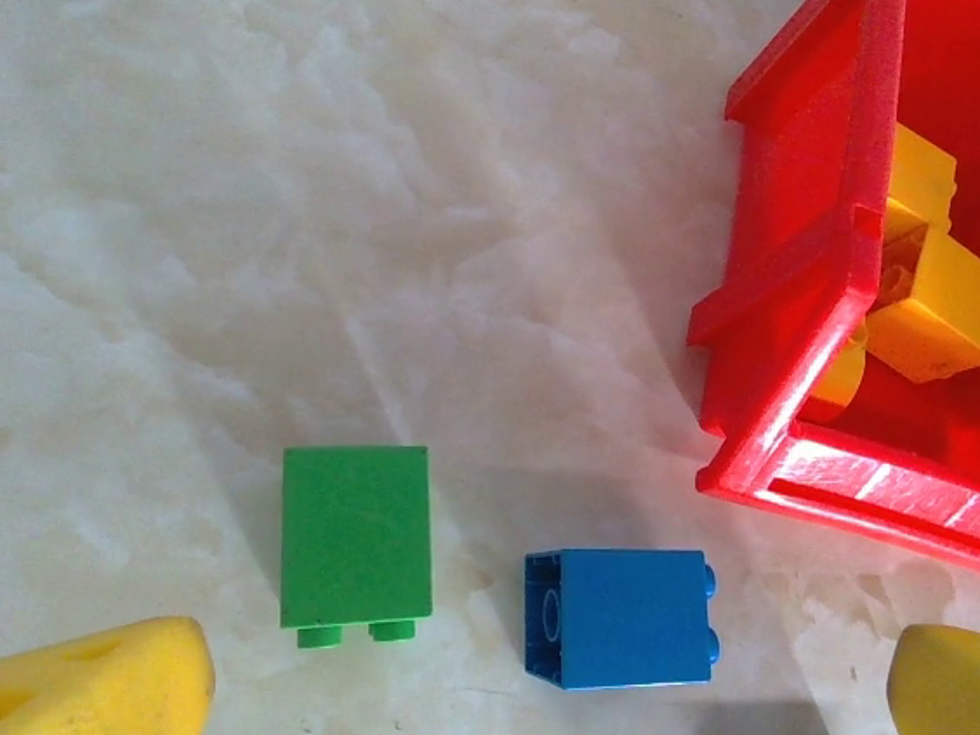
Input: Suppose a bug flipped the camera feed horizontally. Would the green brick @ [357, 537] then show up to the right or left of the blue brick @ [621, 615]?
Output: right
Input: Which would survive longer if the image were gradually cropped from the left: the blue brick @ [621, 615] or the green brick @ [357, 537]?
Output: the blue brick
